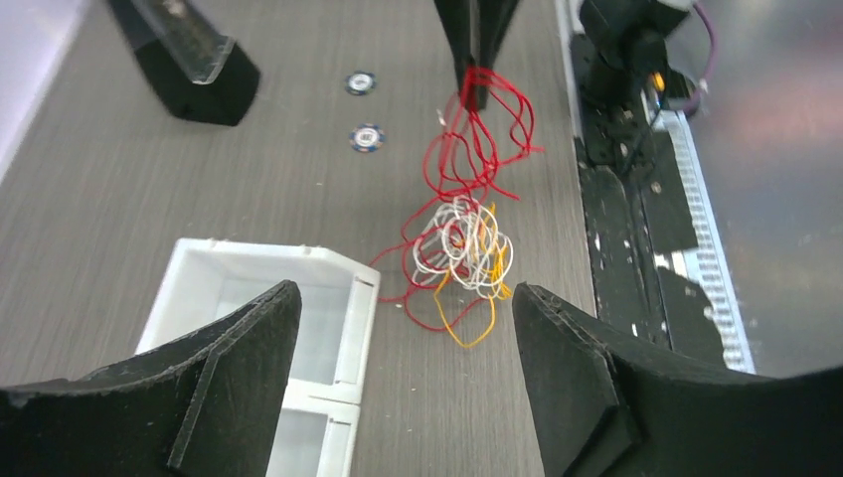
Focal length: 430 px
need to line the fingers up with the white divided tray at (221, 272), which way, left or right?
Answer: Left.
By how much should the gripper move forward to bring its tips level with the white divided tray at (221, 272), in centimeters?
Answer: 17.0 centimeters.
